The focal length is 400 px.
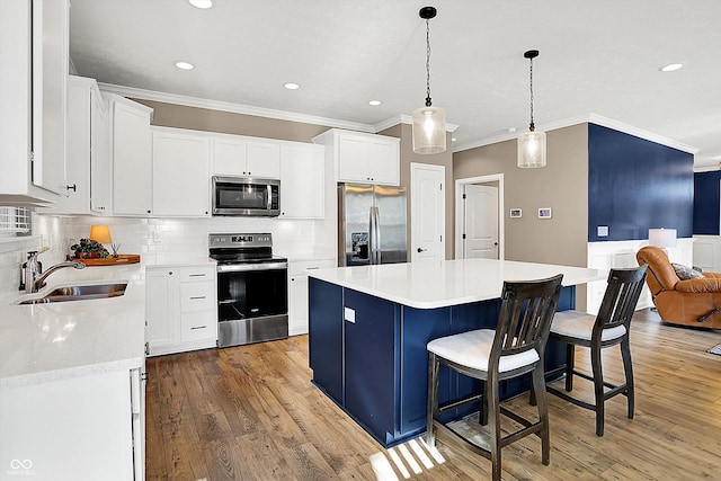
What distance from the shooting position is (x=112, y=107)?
332 cm

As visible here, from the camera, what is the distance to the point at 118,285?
8.20 ft

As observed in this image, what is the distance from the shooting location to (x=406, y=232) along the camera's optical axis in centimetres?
499

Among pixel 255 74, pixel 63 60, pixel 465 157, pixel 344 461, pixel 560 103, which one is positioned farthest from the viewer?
pixel 465 157

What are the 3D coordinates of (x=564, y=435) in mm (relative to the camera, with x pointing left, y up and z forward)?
(-1200, -1144, 2328)

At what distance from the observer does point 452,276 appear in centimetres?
264

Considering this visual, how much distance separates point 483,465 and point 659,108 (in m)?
4.86

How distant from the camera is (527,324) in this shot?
6.28ft

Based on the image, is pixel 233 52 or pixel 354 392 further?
pixel 233 52

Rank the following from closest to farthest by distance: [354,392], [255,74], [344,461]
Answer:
[344,461], [354,392], [255,74]

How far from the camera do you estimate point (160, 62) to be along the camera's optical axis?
3.37m

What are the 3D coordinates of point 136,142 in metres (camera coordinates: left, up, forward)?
(2.03, 0.89, 3.60)

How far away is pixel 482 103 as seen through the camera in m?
4.50

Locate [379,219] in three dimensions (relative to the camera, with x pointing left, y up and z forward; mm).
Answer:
(-220, 254, 4703)

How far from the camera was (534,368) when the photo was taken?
2.04 metres

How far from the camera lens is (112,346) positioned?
47.4 inches

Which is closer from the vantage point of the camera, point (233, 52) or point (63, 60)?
point (63, 60)

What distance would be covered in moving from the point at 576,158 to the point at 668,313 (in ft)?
7.24

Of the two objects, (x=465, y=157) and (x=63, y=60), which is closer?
(x=63, y=60)

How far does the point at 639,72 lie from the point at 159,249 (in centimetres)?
501

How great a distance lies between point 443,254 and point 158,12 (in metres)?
4.08

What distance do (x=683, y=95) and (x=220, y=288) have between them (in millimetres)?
5320

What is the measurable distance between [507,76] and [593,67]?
28.0 inches
